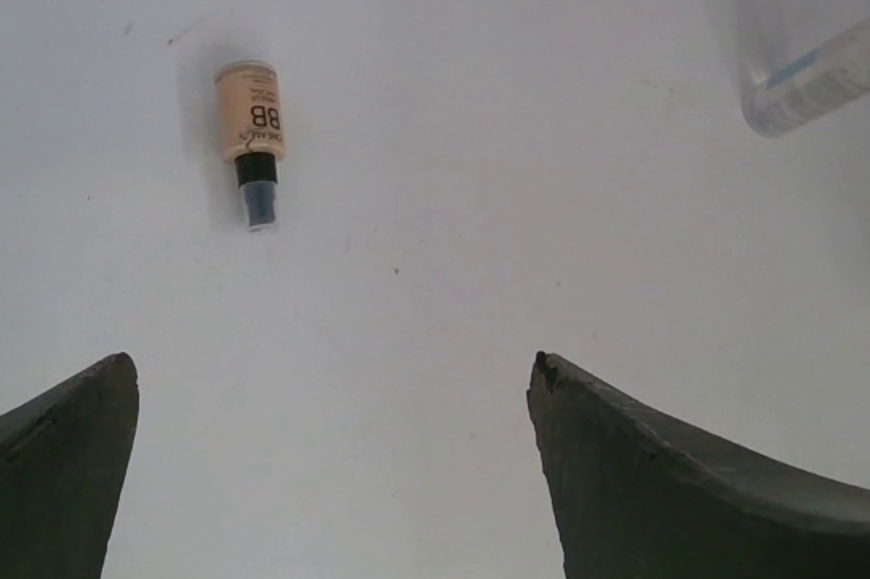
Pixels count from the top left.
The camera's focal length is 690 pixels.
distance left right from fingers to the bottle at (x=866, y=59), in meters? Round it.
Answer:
Right by 0.31 m
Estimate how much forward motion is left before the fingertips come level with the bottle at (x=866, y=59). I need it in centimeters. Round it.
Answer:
~28 cm
